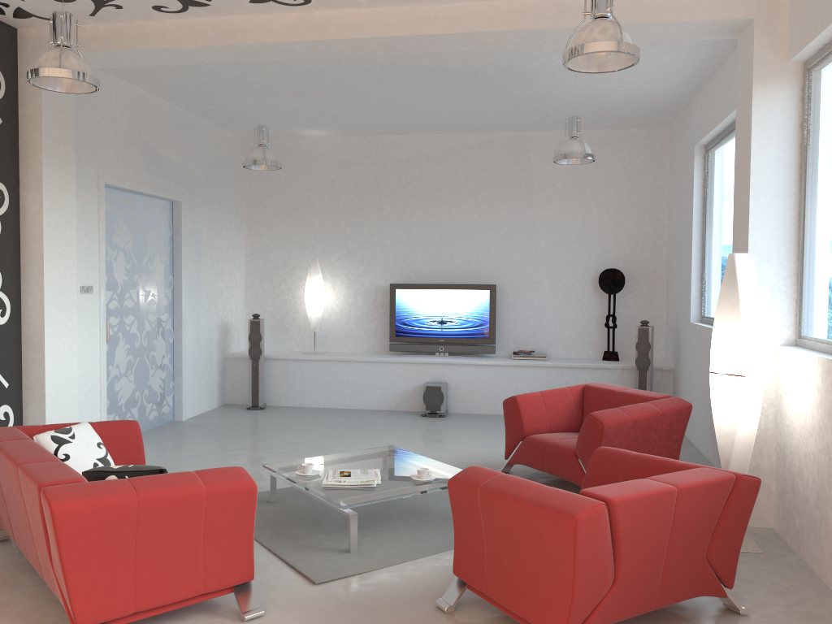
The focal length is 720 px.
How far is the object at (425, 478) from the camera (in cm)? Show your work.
Opposite edges: (409, 476), (433, 475)
True span ≈ 16.0 cm
Span in the image = √((433 - 409)² + (476 - 475)²) = 24 px
Distance = focal length · true span / span in the image = 720 · 16.0 / 24 = 480.0 cm
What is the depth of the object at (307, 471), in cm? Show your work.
Opposite edges: (295, 471), (321, 474)
True span ≈ 17.7 cm
Span in the image = √((321 - 295)² + (474 - 471)²) = 26 px
Distance = focal length · true span / span in the image = 720 · 17.7 / 26 = 490.2 cm
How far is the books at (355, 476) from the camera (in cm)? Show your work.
Opposite edges: (323, 479), (381, 479)
True span ≈ 37.8 cm
Span in the image = 381 - 323 = 58 px
Distance = focal length · true span / span in the image = 720 · 37.8 / 58 = 469.2 cm
